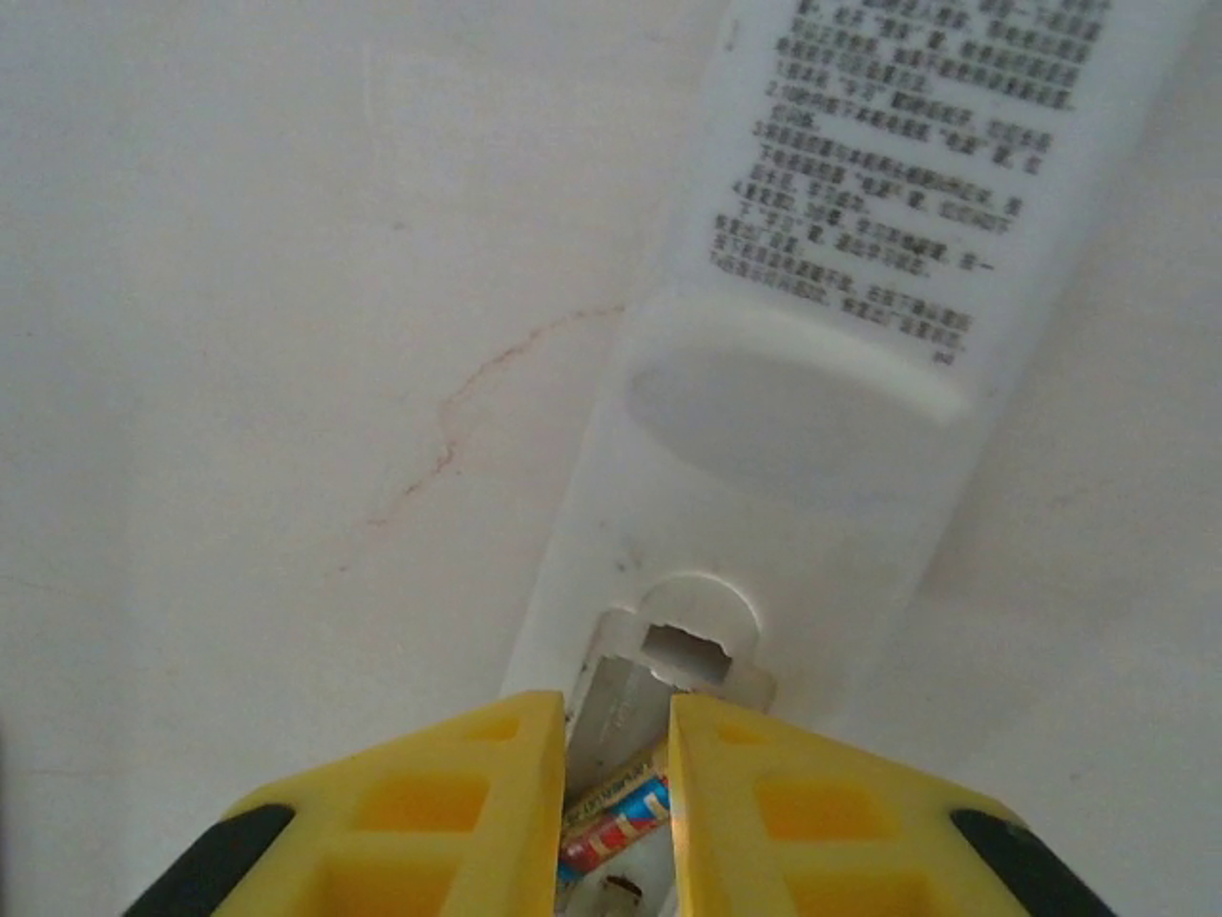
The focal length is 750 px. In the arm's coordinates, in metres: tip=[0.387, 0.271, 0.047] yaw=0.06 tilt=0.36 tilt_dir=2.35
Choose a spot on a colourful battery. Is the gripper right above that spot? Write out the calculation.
Colourful battery: pixel (623, 826)
Where the gripper would land: (637, 685)
Offset right in the image ≈ 0.000 m
Offset up in the image ≈ -0.020 m
Image right, in the arm's axes = (cos(yaw), sin(yaw)) = (cos(0.06), sin(0.06)) = (0.998, 0.060)
Image up, in the arm's axes = (-sin(yaw), cos(yaw)) = (-0.060, 0.998)
Move = offset right × image right + offset up × image up = 0.000 × (0.998, 0.060) + (-0.020) × (-0.060, 0.998) = (0.001, -0.020) m
Goal = tip + move = (0.387, 0.271) + (0.001, -0.020) = (0.388, 0.251) m
Length of the move = √(0.001² + (-0.020)²) = 0.02002 m
Lined up (within 0.02 m)? 0.02002 ≥ 0.02, so no
